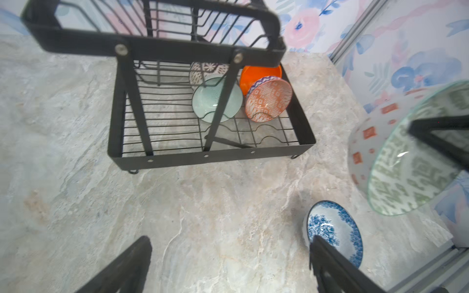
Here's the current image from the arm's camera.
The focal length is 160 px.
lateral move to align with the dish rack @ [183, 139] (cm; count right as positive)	-10
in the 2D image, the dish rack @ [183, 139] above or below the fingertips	above
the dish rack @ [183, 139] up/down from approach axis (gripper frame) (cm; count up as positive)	-6
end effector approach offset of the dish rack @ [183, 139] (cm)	28
